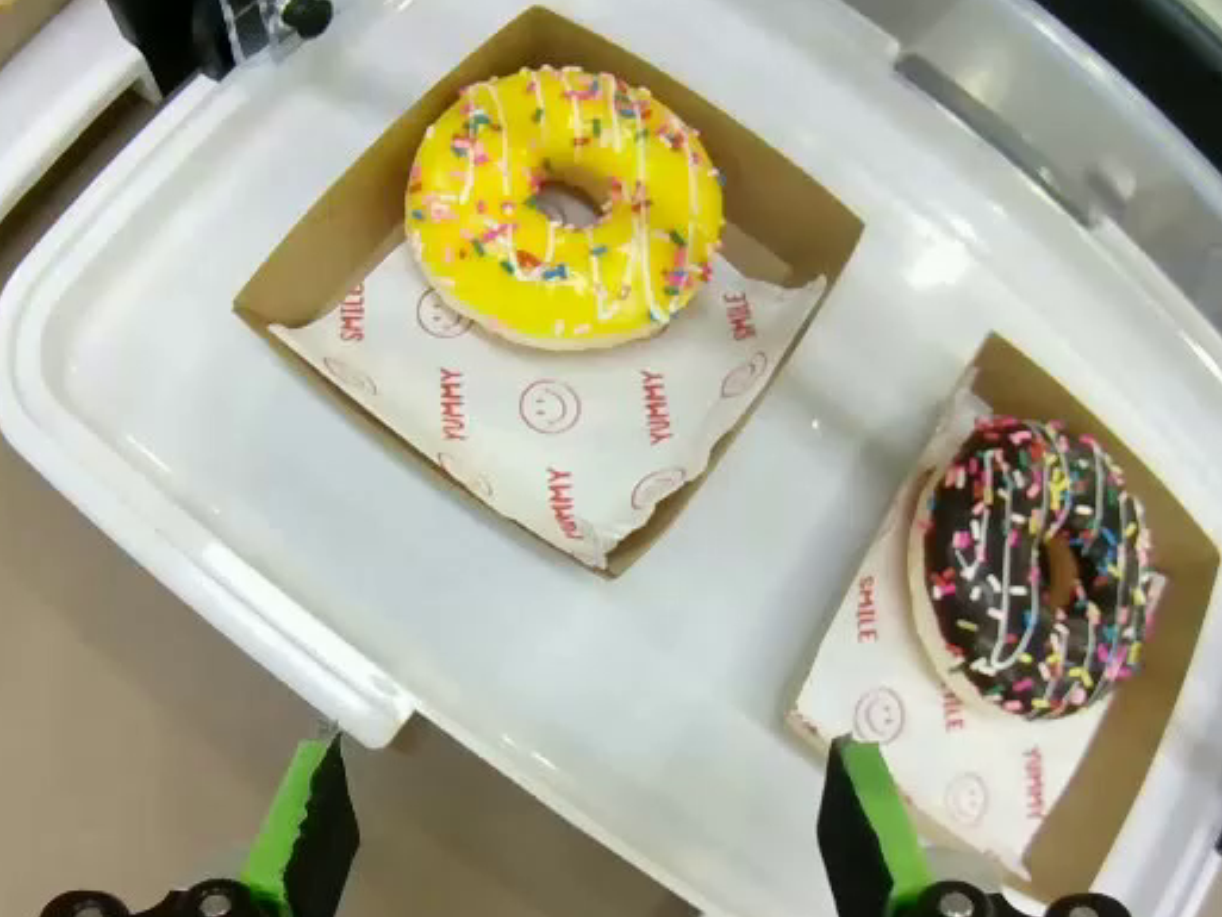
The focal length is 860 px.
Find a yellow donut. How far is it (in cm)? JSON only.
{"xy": [544, 282], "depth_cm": 22.8}
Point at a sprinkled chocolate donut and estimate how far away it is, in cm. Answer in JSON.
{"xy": [1030, 539], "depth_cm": 22.2}
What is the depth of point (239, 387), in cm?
24.1
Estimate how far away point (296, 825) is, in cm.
11.3
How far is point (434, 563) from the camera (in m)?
0.24
